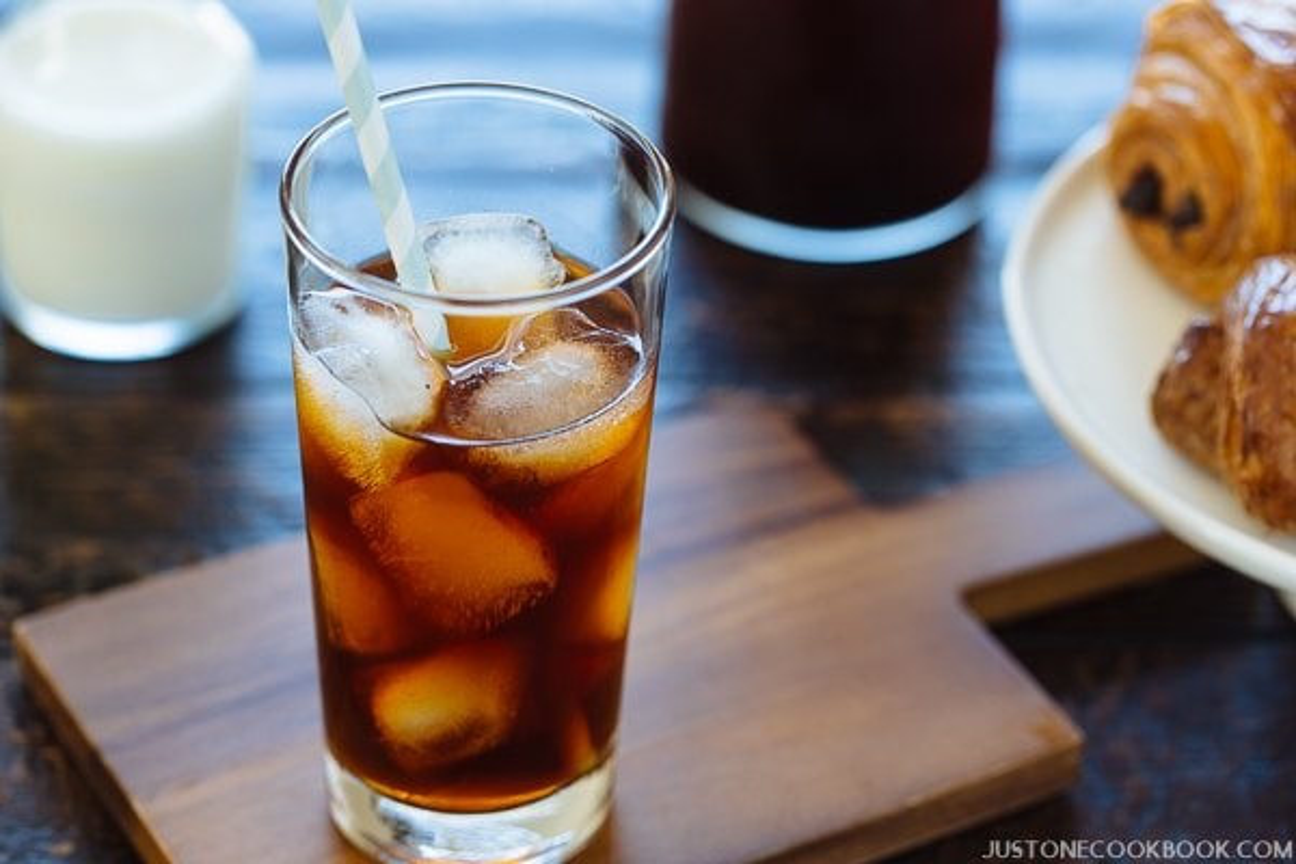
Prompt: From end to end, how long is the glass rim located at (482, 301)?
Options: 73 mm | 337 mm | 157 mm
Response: 73 mm

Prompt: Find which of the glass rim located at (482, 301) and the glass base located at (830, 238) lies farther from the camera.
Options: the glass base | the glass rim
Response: the glass base

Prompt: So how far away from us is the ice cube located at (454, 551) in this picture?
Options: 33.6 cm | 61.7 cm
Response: 61.7 cm

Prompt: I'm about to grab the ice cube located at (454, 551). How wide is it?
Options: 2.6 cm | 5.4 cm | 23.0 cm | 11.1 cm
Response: 2.6 cm

